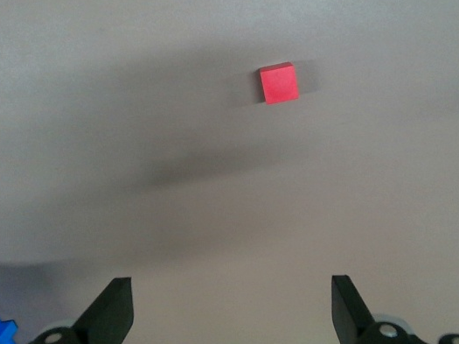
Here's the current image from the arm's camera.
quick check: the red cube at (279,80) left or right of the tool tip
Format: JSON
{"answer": "right"}
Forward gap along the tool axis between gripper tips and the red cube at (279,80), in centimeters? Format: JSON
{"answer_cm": 20.7}
